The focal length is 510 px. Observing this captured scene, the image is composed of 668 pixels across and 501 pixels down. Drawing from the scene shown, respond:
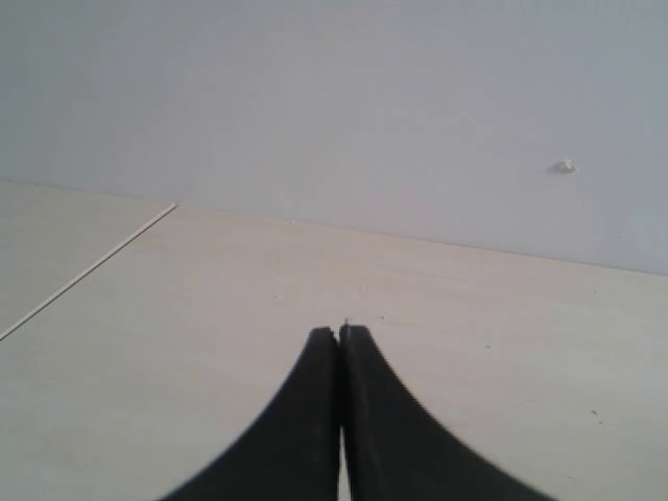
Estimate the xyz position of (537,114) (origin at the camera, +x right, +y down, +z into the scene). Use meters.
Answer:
(0.243, -0.134, 0.614)

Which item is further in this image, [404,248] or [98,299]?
[404,248]

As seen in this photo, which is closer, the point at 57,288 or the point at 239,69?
the point at 57,288

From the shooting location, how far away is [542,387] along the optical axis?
0.455m

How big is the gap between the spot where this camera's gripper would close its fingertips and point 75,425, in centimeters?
34.6

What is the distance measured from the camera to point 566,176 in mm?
641

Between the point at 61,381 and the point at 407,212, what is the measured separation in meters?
0.457

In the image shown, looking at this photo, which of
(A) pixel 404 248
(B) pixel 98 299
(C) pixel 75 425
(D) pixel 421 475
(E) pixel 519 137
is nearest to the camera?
(D) pixel 421 475

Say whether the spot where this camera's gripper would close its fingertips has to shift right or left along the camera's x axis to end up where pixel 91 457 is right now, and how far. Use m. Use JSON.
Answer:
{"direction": "left", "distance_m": 0.168}

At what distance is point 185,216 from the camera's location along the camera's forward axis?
0.751m

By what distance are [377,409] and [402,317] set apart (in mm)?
471

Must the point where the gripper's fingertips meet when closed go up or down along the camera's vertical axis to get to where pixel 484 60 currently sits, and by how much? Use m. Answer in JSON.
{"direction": "up", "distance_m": 0.225}

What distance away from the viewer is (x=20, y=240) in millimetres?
645

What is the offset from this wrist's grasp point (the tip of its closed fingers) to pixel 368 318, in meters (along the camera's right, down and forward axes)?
(0.037, 0.064, 0.416)

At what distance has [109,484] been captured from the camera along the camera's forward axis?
1.115 ft

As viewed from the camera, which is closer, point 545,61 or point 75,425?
point 75,425

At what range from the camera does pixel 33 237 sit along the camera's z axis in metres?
0.656

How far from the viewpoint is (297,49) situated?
2.088 ft

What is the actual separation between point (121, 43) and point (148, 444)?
52.3cm

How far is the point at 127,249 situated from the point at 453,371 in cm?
41.6

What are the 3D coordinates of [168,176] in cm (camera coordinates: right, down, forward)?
(-24.2, -7.5, 76.4)

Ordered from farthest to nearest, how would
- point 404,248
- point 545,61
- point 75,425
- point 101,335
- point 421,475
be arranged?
point 404,248
point 545,61
point 101,335
point 75,425
point 421,475

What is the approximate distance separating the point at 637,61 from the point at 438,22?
0.219 meters

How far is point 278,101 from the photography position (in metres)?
0.674

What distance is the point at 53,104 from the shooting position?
29.36 inches

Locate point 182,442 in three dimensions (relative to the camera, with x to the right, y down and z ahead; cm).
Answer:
(-10.9, 15.6, 37.6)

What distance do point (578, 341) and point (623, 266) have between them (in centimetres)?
21.4
